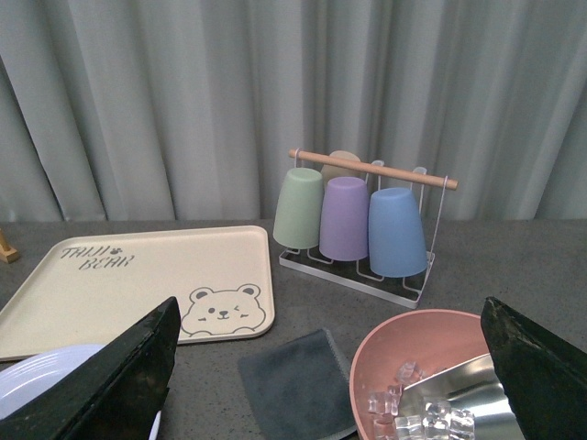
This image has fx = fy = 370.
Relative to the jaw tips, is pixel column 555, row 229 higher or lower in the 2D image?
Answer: Higher.
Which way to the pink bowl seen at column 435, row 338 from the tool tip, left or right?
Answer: Right.
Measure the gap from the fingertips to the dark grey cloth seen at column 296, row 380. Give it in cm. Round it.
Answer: 35 cm.
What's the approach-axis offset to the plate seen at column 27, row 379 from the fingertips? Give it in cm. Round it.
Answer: 18 cm.
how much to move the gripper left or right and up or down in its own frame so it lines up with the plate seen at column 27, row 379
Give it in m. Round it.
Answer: Left 0.30 m, down 0.28 m.
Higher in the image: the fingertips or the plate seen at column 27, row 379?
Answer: The fingertips.
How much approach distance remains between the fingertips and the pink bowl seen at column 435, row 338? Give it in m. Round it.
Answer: 0.20 m.
